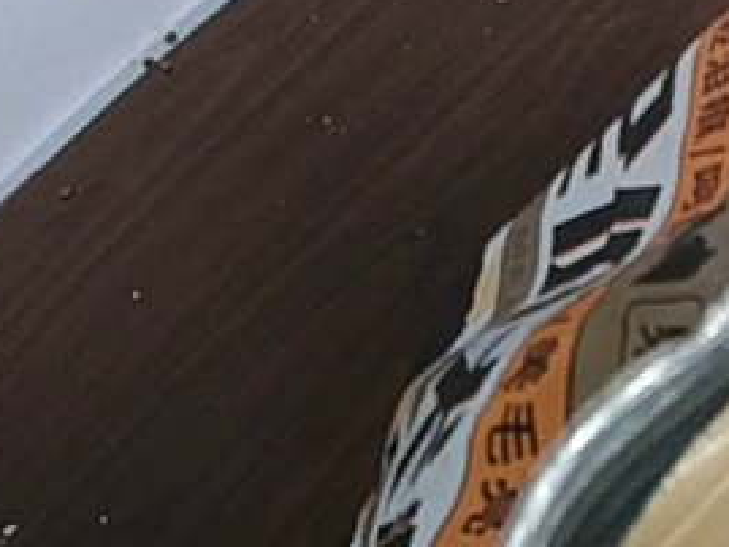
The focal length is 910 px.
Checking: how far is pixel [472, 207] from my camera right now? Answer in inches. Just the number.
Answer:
18.2
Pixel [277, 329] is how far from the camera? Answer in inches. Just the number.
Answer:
17.6
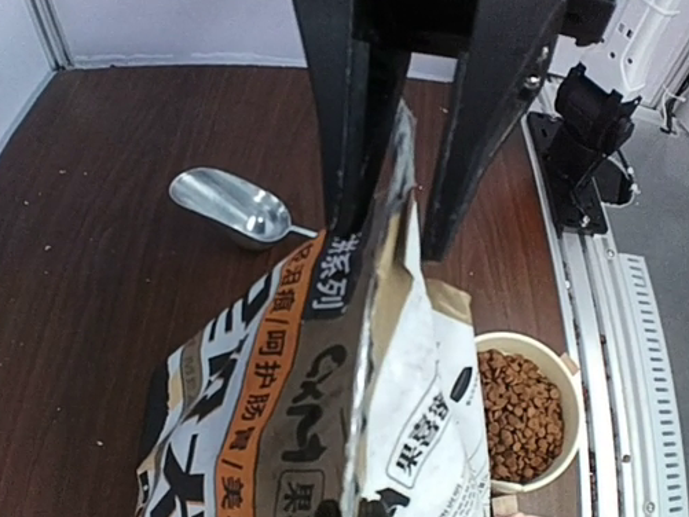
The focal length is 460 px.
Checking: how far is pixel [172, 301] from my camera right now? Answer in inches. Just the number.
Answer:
16.1
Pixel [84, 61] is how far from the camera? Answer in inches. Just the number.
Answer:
25.2
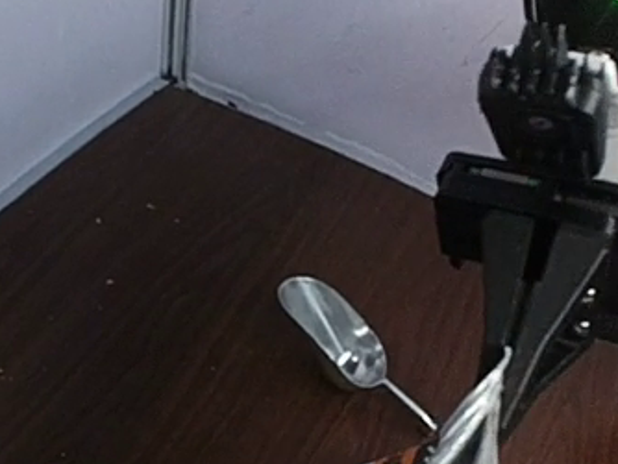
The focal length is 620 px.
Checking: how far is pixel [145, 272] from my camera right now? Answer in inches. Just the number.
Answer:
23.2
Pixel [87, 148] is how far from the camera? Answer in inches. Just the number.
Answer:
28.0
